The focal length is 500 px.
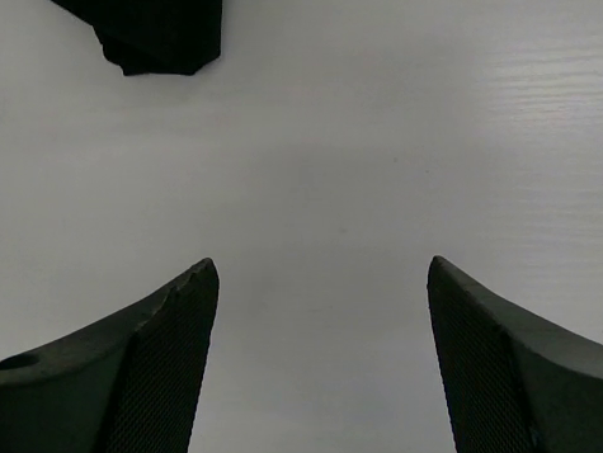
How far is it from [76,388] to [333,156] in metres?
0.180

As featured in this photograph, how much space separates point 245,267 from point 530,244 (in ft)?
0.459

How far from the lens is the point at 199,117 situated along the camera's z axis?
0.248 metres

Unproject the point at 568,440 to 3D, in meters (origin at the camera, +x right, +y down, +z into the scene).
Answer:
(0.035, 0.028, 0.063)

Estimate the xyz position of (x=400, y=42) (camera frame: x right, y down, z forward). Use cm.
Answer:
(4.4, -8.2, 21.5)

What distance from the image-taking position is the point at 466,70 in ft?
0.688

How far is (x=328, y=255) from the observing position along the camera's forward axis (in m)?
0.247

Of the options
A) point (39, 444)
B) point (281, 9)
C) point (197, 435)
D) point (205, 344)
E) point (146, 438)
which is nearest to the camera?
point (39, 444)

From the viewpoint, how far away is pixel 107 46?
0.251 metres

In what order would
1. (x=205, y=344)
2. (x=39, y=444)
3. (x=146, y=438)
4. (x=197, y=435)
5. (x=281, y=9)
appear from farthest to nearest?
(x=197, y=435), (x=281, y=9), (x=205, y=344), (x=146, y=438), (x=39, y=444)

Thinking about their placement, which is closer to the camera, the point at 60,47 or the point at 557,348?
the point at 557,348

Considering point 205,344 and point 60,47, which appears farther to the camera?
point 60,47

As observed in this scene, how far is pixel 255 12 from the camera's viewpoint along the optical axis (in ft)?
0.749

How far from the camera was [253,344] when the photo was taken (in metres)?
0.270

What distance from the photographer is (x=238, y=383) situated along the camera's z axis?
278 mm

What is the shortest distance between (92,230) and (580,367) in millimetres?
264

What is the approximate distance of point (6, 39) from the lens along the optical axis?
267mm

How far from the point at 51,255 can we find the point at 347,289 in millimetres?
175

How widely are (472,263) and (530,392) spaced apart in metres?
0.159

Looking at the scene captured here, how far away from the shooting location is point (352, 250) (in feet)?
0.797

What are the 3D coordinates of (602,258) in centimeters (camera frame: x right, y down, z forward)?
(13.4, 1.4, 21.2)

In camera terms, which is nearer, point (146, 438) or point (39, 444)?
point (39, 444)

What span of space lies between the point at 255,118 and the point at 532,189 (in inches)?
5.24
